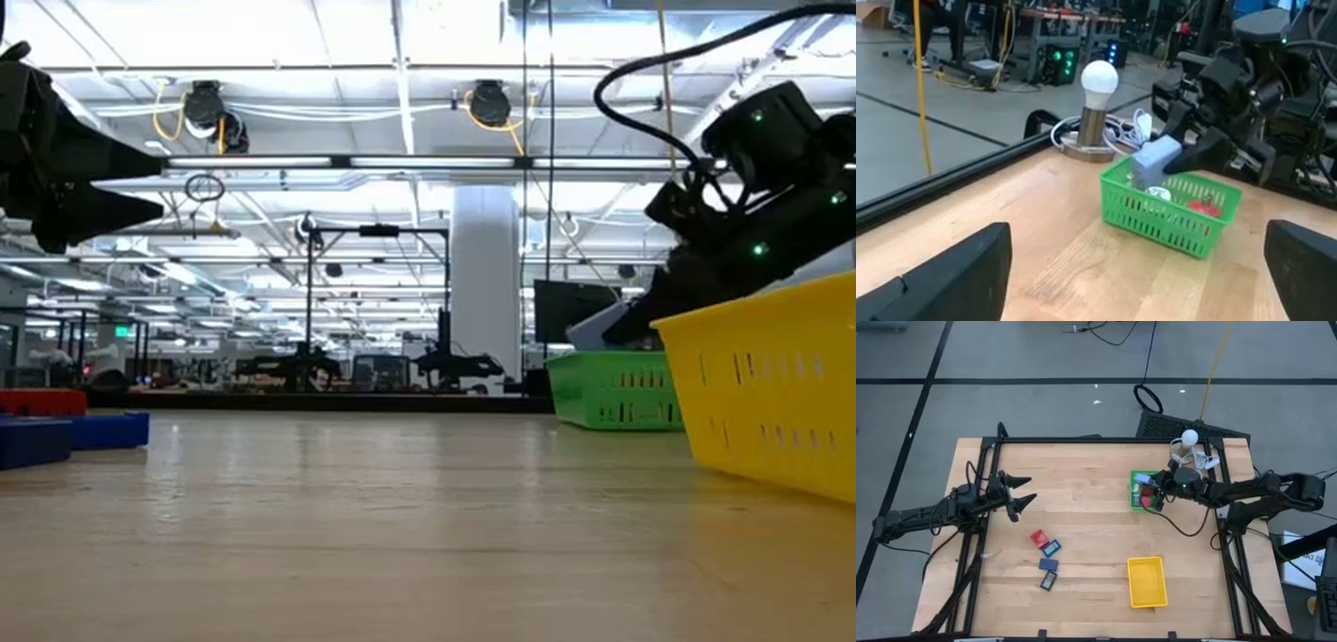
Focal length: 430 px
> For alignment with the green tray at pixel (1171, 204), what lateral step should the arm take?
6.7cm right
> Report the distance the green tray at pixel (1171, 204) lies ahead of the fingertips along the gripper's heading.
31.6cm
